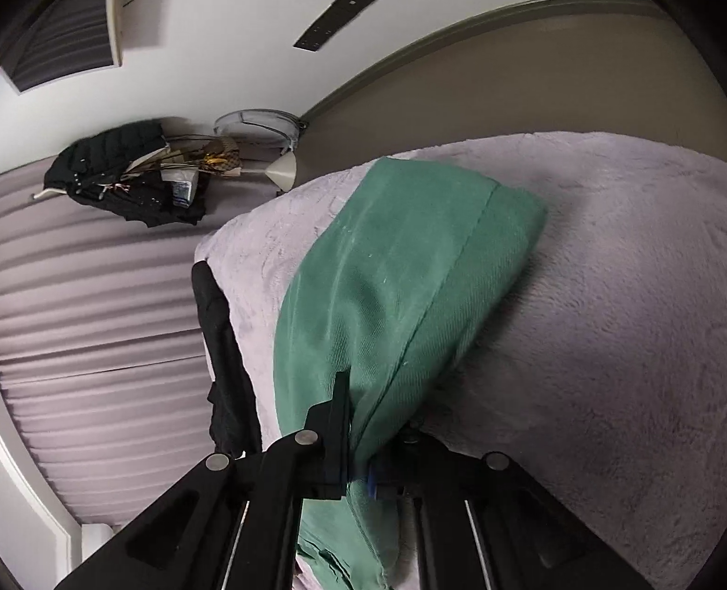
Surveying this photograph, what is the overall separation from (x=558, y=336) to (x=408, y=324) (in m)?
0.053

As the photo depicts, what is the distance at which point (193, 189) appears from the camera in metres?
1.092

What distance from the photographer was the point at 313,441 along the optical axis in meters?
0.074

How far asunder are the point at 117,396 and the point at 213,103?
152.8 centimetres

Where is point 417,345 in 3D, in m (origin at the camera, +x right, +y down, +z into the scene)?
(0.016, 0.015, 0.084)

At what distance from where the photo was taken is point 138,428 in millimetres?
1127

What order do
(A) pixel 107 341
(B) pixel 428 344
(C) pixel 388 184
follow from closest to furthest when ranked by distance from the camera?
(B) pixel 428 344 < (C) pixel 388 184 < (A) pixel 107 341

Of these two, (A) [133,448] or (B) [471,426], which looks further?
(A) [133,448]

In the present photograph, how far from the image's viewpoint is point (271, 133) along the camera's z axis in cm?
123.2

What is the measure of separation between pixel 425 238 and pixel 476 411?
6.9 cm

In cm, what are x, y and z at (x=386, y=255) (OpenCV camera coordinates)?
(0.8, -1.5, 10.5)

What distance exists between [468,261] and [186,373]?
5.402 feet

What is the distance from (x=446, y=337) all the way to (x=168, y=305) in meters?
1.509

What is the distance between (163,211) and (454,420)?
1374 mm

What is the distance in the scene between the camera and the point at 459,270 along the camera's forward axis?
0.270 ft

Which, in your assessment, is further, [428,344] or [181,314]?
[181,314]

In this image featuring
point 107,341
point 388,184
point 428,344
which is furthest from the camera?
point 107,341

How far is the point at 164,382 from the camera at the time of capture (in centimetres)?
123.8

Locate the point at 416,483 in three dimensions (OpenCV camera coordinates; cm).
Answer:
(1.5, 4.9, 6.3)

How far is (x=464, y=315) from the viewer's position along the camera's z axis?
82 millimetres

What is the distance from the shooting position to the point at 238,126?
1.106 m

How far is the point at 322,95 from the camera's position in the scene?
40.38 inches

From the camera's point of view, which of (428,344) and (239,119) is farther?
(239,119)
